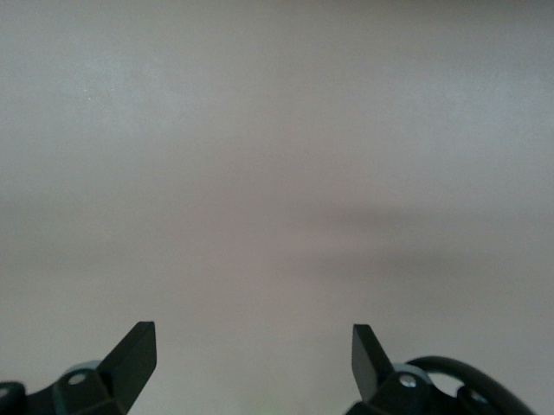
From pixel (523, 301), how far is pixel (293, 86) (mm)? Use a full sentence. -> Measured point to point, pixel (523, 301) and pixel (293, 86) are 578 millimetres apart.
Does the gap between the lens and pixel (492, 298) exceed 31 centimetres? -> Yes.
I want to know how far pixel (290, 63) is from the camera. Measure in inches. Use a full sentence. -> From where the picture was taken, pixel (290, 63) is about 20.3 inches away.
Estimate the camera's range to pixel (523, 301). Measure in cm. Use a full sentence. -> The depth of pixel (523, 301) is 62.2 centimetres.
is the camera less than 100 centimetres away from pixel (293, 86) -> Yes.
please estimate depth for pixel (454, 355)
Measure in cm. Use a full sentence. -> The distance from the camera to pixel (454, 355) is 63.8 centimetres.
